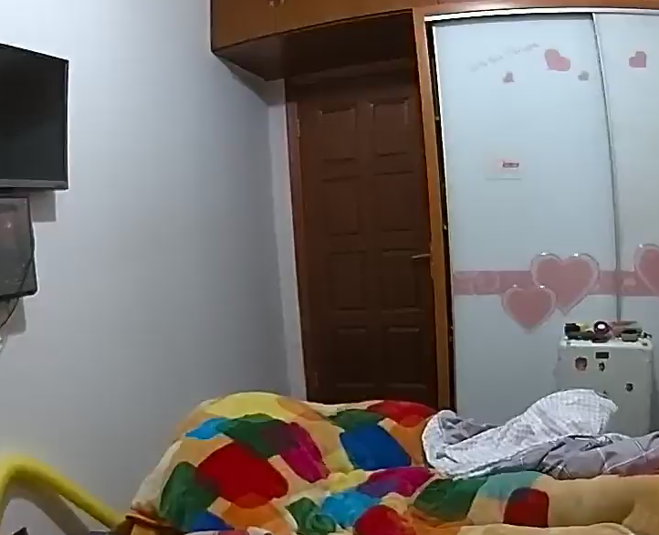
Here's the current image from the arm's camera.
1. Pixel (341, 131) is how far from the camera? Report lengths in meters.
approximately 3.162 meters
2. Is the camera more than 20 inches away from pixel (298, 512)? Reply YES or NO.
YES
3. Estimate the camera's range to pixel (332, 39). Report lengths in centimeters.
approximately 266.6 centimeters
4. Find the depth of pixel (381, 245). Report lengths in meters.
approximately 3.087 meters
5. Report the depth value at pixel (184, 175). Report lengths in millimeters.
approximately 2446 millimeters
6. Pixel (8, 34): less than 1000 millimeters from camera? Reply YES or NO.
NO
